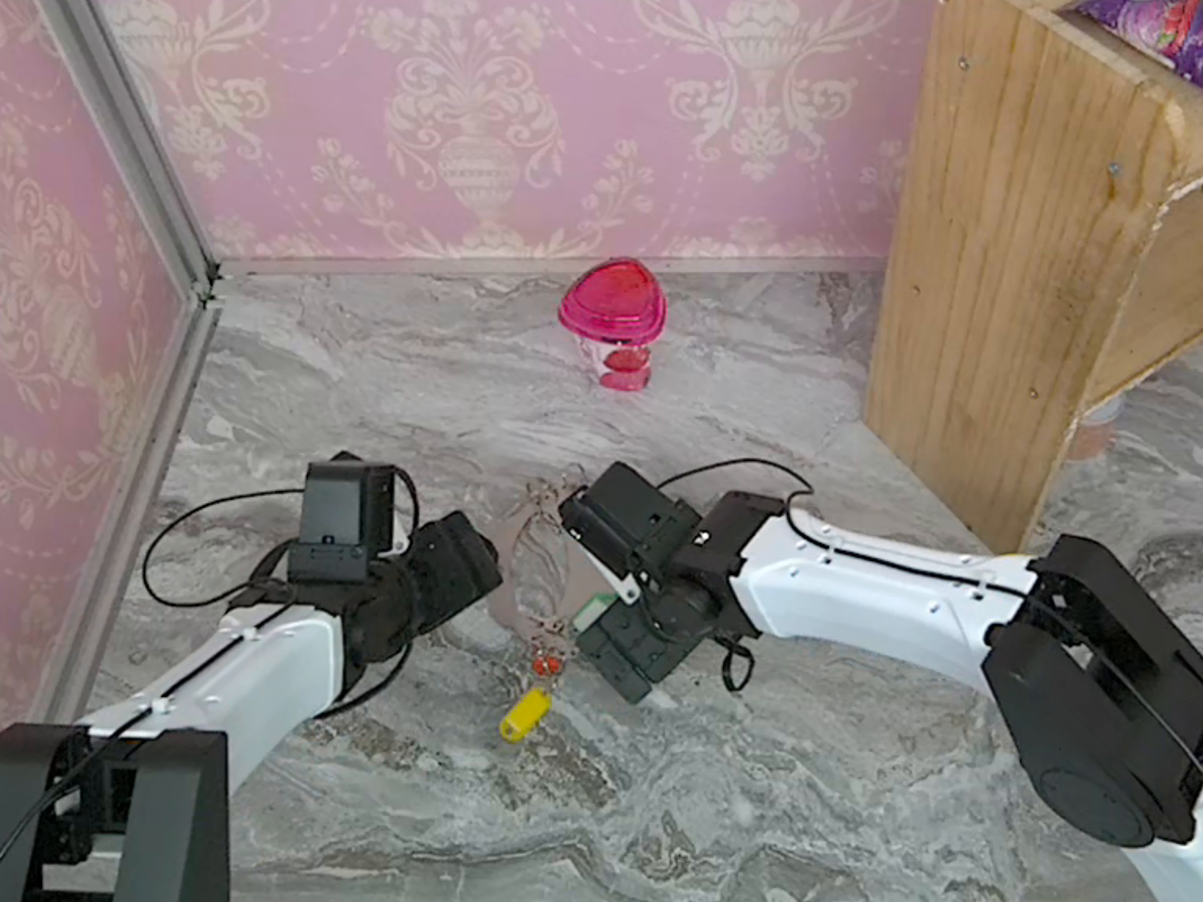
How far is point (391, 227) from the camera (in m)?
1.24
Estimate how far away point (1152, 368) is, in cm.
88.0
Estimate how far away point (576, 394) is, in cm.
112.9
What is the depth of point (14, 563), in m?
0.95
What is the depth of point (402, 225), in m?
1.24
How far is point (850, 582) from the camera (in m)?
0.63
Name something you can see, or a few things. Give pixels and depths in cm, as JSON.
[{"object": "wooden shelf", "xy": [1067, 230], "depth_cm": 75.4}]
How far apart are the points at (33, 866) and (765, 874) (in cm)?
50.7
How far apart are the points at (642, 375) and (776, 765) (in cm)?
39.2
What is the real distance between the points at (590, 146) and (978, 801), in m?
0.69
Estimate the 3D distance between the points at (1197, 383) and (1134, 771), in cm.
69.0
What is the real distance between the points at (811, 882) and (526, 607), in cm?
31.6
